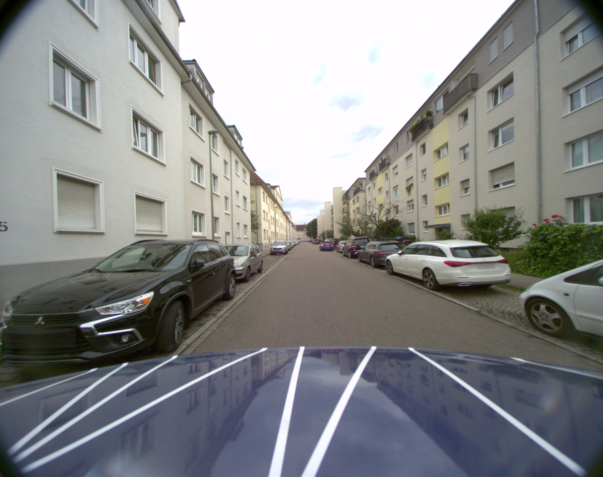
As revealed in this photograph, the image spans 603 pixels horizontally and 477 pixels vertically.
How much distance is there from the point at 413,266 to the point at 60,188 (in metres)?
10.5

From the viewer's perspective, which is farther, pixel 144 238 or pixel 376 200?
pixel 376 200

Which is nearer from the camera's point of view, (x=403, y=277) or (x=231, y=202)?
(x=403, y=277)

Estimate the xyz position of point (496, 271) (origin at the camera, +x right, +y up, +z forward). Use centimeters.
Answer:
(502, -79, 549)

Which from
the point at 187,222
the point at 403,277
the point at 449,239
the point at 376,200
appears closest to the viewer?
the point at 403,277

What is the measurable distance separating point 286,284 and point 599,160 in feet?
48.8

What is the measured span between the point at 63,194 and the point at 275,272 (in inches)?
316

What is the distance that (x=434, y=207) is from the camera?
21.0 m

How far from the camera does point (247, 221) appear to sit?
23.6 meters

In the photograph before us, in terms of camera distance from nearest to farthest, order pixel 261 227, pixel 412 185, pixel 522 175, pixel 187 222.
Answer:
pixel 187 222 → pixel 522 175 → pixel 412 185 → pixel 261 227

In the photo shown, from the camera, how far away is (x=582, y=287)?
301 cm

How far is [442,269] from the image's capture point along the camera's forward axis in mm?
5898

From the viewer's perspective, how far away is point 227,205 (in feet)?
60.8

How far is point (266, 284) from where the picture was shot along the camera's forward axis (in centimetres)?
838

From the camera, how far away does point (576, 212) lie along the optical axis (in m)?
10.4

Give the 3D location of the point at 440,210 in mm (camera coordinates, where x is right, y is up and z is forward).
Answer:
(13452, 2980, 20728)

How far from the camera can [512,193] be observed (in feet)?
43.2

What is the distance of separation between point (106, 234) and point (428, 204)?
81.4 feet

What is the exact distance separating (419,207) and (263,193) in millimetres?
22209

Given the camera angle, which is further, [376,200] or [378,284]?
[376,200]

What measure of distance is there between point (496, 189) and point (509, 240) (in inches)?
223

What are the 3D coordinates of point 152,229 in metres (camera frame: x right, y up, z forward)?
(-6.26, 0.48, 8.81)

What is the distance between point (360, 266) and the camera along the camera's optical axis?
13.4 m
